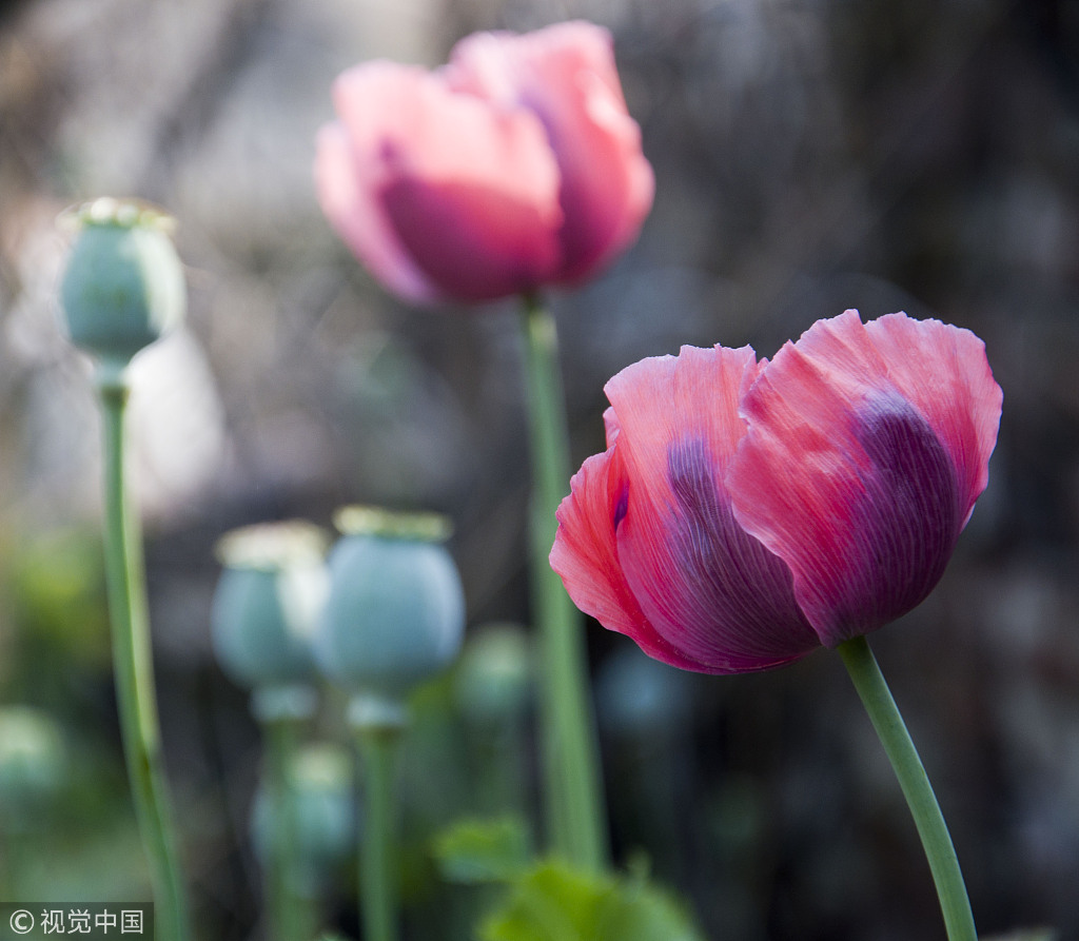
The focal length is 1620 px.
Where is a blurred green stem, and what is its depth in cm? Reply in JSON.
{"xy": [560, 621], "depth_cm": 40.1}
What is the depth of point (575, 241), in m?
0.422
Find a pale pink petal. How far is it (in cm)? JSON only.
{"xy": [862, 466], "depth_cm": 24.6}
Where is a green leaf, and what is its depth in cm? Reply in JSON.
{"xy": [484, 850], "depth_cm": 34.6}
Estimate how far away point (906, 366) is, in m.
0.245
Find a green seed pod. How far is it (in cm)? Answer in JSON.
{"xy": [389, 607], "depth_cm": 35.8}
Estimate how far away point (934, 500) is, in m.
0.248
